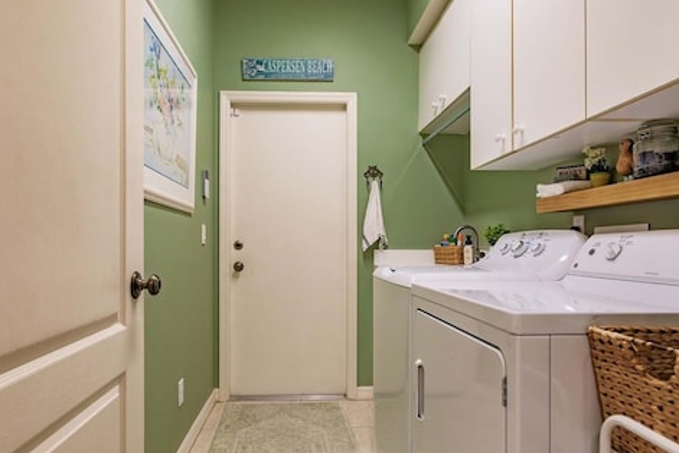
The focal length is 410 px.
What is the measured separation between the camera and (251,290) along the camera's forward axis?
2.79 meters

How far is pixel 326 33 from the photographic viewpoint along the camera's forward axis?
285cm

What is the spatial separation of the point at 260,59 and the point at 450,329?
238 centimetres

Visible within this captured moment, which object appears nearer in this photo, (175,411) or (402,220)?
(175,411)

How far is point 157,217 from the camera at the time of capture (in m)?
1.63

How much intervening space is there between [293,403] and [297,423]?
1.07 feet

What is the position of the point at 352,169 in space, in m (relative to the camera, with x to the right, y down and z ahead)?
(0.08, -0.39, 2.83)

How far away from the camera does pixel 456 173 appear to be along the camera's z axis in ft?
9.52

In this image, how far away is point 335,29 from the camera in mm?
2858

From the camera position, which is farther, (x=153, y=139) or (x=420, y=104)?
(x=420, y=104)

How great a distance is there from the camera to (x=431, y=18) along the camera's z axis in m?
2.56

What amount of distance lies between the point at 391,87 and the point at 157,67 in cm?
170

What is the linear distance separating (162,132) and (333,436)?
177 centimetres

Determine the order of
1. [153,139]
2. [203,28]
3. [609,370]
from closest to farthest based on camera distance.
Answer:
[609,370], [153,139], [203,28]

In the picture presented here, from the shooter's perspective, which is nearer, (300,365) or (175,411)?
(175,411)

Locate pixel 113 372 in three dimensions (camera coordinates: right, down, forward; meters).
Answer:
(-0.47, 0.30, 0.81)

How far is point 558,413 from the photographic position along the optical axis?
752 millimetres

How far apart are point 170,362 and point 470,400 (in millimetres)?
1369

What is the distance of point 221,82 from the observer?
278 cm

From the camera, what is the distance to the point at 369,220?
9.05 feet

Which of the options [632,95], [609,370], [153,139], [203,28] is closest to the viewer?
[609,370]

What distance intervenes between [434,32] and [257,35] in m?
1.16

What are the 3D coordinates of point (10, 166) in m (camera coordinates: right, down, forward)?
(-0.44, -0.08, 0.52)
